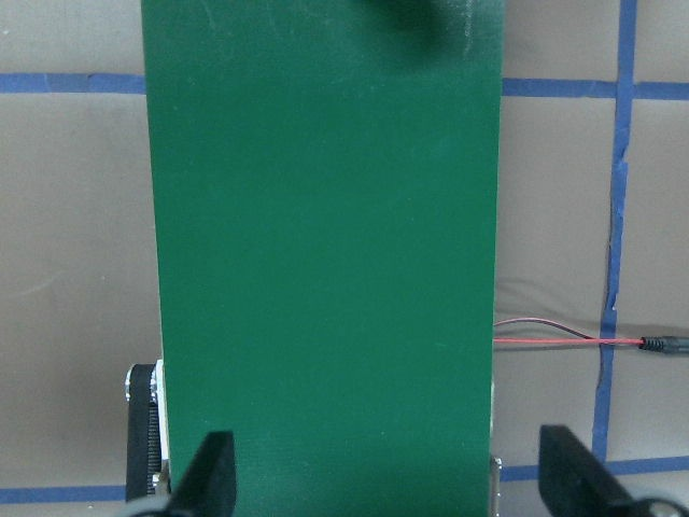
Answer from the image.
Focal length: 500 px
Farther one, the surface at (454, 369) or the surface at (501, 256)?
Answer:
The surface at (501, 256) is further away.
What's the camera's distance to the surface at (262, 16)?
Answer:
The camera is 20.1 cm from the surface at (262, 16).
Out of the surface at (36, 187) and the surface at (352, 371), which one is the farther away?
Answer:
The surface at (36, 187) sits farther back.
